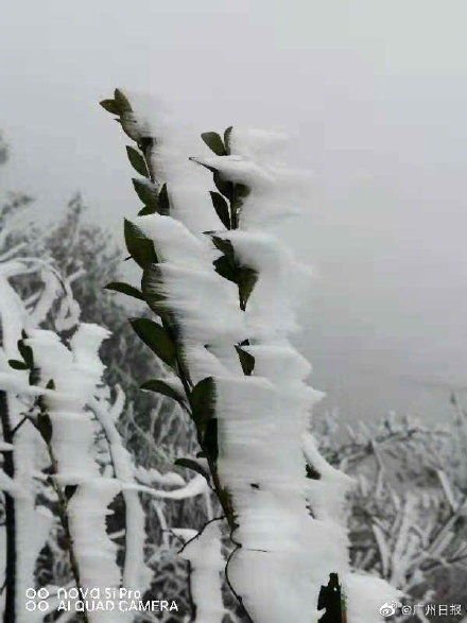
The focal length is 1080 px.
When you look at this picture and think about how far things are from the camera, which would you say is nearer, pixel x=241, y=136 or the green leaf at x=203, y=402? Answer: The green leaf at x=203, y=402.
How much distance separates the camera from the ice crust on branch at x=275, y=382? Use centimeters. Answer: 85.0 cm.
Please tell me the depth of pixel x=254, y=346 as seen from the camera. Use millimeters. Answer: 848 mm.
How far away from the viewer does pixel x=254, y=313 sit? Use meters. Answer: 0.897 m.
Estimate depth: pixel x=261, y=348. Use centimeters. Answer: 84.9 cm.
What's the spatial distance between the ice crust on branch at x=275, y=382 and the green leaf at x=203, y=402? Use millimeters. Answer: 60 mm.
